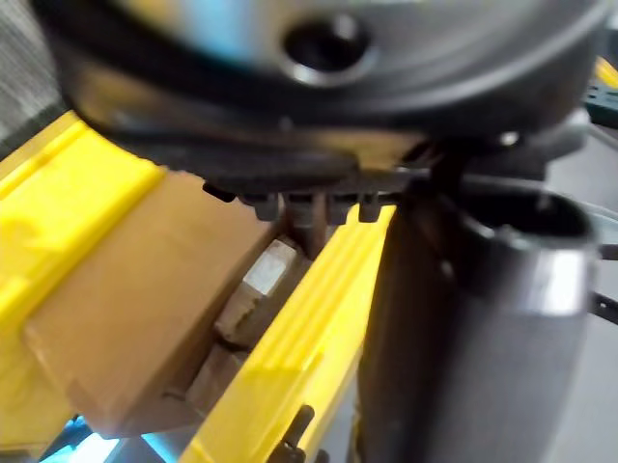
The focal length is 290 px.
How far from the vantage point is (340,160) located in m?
0.056

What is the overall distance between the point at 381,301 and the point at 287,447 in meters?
0.213

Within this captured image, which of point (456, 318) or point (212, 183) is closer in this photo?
point (456, 318)

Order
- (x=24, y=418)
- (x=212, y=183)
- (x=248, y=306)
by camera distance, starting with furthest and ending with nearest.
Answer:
1. (x=24, y=418)
2. (x=248, y=306)
3. (x=212, y=183)

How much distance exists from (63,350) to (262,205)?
59.5 centimetres

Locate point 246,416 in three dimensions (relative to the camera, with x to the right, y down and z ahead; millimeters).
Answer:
(-57, 127, 218)

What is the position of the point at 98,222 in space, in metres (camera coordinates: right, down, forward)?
(-0.417, -0.046, 0.536)

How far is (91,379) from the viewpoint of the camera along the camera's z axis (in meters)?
0.457

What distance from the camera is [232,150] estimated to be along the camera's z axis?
2.06 inches

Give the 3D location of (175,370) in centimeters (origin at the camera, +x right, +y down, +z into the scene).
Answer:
(-22.8, 19.3, 44.9)

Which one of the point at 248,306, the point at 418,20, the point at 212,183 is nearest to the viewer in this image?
the point at 418,20

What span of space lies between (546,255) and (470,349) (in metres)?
0.018

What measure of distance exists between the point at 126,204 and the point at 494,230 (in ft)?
2.160

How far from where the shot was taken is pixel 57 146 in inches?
17.56

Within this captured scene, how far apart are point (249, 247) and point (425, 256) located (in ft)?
1.500

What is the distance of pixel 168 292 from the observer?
0.491 m

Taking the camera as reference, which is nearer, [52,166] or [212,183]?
[212,183]

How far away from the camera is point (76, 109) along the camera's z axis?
0.048m

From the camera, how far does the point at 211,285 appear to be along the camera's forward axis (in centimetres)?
47.8

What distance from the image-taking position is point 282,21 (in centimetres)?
4.0

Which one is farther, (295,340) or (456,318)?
(295,340)

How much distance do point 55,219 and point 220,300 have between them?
326 millimetres

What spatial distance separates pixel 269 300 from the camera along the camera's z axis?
0.465 m
